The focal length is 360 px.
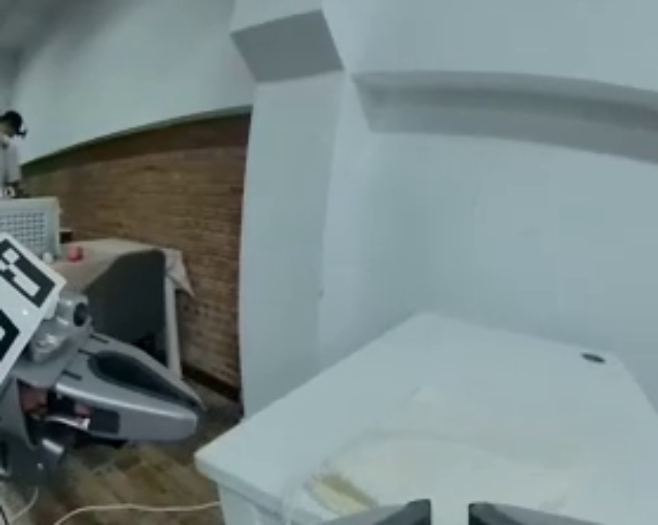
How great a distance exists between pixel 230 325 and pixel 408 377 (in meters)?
1.461

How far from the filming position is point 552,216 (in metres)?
0.966

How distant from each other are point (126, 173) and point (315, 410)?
2.541 m

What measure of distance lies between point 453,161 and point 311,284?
64.3cm

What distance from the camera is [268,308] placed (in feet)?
4.682

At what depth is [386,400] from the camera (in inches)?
20.82

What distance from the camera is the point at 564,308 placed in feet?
3.105

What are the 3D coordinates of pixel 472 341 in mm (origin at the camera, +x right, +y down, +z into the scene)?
(355, 197, 837)

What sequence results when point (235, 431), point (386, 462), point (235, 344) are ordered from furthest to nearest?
point (235, 344)
point (235, 431)
point (386, 462)

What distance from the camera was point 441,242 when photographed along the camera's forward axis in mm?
1191

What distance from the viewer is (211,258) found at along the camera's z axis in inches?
77.18

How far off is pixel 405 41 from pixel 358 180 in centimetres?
49.5

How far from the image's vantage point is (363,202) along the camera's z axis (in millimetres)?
1353

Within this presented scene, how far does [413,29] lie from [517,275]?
863 mm

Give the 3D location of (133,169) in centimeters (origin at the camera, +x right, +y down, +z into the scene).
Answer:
(-130.2, -63.0, 241.2)

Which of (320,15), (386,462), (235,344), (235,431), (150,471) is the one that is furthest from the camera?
(235,344)

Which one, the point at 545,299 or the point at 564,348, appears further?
the point at 545,299

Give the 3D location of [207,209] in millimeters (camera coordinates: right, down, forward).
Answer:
(-637, -281, 1953)

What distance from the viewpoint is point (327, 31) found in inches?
42.62

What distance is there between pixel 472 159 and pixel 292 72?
0.708m

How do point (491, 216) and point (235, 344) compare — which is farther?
point (235, 344)

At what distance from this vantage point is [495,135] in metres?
1.066

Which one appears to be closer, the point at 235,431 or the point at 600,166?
the point at 235,431
